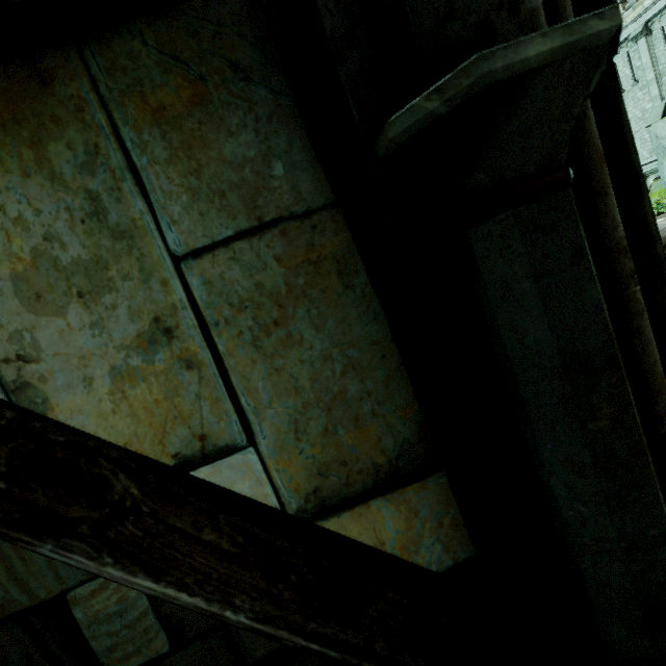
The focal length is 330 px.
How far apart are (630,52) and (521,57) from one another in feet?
119

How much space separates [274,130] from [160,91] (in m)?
0.23

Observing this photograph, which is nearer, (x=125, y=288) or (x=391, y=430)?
(x=125, y=288)

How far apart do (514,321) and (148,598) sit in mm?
1745

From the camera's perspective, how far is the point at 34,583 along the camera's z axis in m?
1.32

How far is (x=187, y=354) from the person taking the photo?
0.71 m

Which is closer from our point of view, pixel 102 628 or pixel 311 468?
pixel 311 468

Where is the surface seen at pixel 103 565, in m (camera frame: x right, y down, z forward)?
(-0.53, 0.54, 0.77)

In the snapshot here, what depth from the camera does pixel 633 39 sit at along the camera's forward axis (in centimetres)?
2236

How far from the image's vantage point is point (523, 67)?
423mm

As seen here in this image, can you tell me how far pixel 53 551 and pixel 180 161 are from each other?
0.90 metres

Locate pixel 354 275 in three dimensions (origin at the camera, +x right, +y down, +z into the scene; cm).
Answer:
(5, -13, 73)

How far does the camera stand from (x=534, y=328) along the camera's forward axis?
56 cm

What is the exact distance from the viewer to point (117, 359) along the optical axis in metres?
0.69

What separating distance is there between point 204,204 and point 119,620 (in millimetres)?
1714

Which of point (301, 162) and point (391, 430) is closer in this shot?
point (301, 162)

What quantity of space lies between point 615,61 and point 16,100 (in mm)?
37178

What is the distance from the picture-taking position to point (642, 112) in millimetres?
23781

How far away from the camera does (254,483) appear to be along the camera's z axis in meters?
0.74

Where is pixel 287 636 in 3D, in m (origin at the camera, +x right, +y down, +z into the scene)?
(-0.11, 0.76, 0.83)

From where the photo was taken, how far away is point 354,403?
0.75 metres
